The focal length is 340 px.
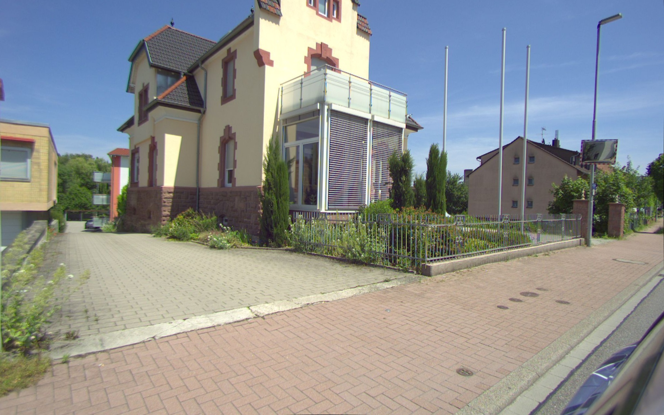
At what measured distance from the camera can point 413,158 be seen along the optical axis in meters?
10.1

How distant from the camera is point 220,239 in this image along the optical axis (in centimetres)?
1091

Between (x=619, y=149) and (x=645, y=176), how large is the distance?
17.8 metres

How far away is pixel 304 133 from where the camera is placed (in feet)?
45.5

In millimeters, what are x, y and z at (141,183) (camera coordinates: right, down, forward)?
(-10688, -1104, 19776)

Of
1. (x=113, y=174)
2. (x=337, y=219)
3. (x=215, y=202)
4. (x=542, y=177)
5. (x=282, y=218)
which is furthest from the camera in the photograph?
(x=113, y=174)

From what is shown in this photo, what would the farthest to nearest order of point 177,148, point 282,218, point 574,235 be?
1. point 177,148
2. point 574,235
3. point 282,218

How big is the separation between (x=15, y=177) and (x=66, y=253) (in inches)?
264

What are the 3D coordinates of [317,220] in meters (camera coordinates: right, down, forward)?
(-0.30, 0.47, 9.99)

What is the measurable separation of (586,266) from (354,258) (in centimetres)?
571

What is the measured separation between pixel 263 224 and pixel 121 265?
4.64m

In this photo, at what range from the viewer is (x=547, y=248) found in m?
10.6

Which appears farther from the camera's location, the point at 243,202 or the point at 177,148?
the point at 177,148

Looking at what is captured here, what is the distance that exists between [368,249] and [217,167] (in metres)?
10.3

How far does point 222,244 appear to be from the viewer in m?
10.9

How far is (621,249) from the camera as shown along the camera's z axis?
12.1 metres

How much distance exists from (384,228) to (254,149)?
7050 millimetres

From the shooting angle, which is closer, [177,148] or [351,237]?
[351,237]

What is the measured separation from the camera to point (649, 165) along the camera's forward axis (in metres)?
22.5

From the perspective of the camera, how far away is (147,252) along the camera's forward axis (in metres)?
9.84

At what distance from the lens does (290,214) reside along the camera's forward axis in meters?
11.8

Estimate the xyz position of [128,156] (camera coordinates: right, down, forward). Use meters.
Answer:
(-13.12, -3.01, 22.66)

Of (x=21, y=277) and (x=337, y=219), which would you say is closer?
(x=21, y=277)
